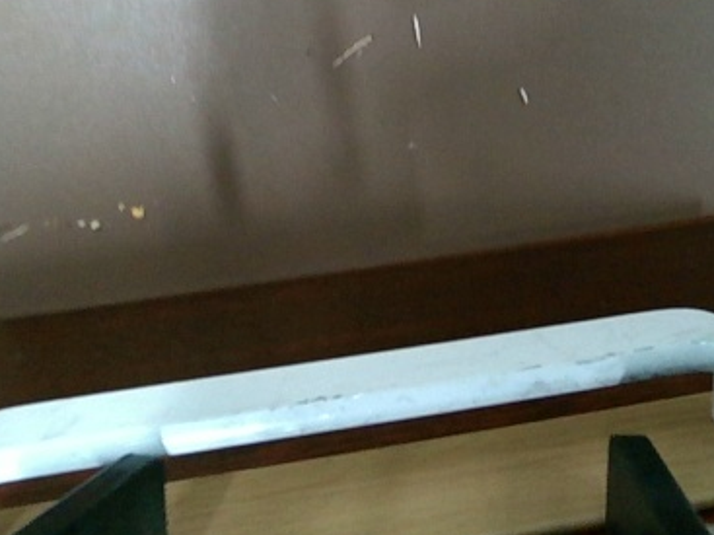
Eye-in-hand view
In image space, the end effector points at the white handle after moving up.
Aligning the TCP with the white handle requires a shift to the left.
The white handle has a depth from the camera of 14 cm.
